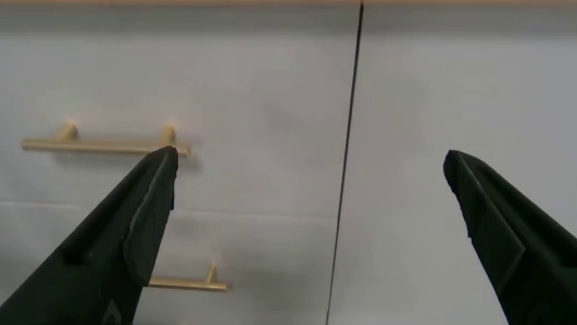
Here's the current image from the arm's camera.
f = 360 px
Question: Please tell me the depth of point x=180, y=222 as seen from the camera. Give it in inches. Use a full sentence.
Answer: The range from the camera to point x=180, y=222 is 16.3 in.

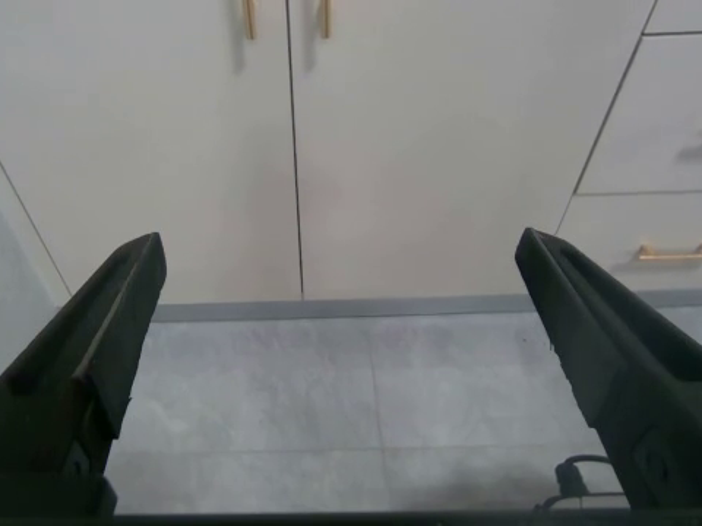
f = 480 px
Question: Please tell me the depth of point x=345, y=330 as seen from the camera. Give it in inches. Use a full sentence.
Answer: The range from the camera to point x=345, y=330 is 38.6 in.

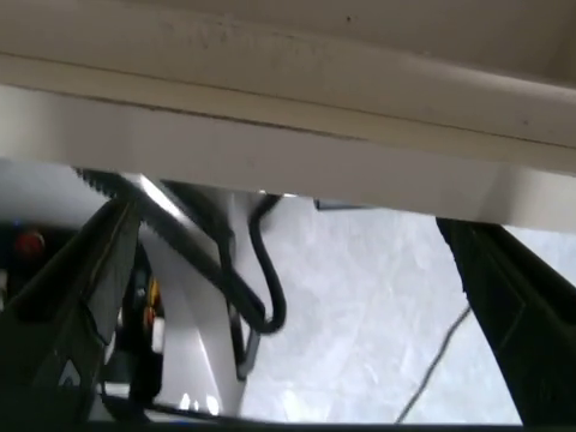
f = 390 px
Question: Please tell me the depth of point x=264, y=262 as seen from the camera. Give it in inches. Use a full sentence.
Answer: The range from the camera to point x=264, y=262 is 28.4 in.

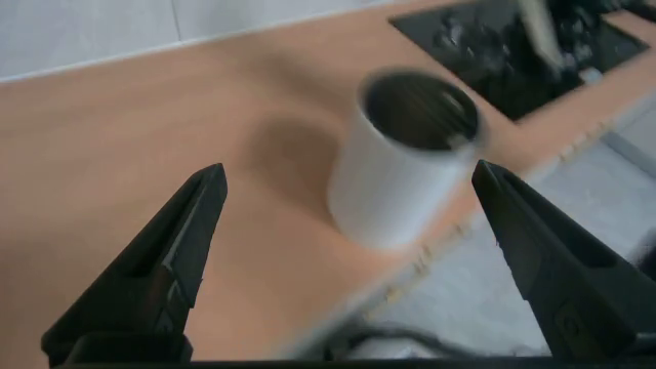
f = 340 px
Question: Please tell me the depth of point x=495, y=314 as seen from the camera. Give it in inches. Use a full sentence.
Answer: The range from the camera to point x=495, y=314 is 51.7 in.

